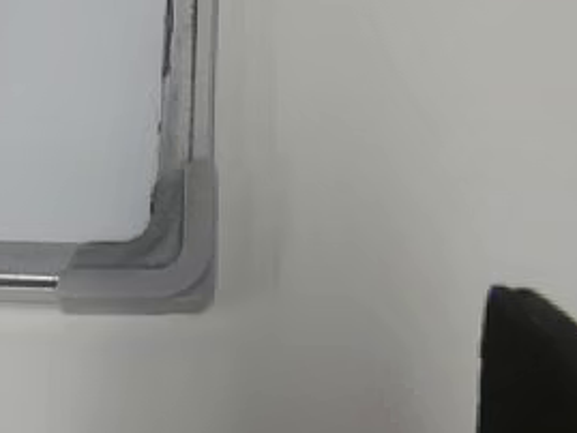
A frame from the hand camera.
**Question:** What's the range from the camera to the surface at 176,249? (in centimetres)
**Answer:** 32.8 centimetres

**Question:** What's the distance to the surface at 18,301 from the camera position? (in centimetres)
**Answer:** 33.0 centimetres

**Question:** Looking at this photo, what's the depth of the surface at 46,170? (in centimetres)
**Answer:** 34.1 centimetres

**Question:** Can you see whether the surface at 507,359 or the surface at 215,281 is farther from the camera?
**Answer:** the surface at 215,281

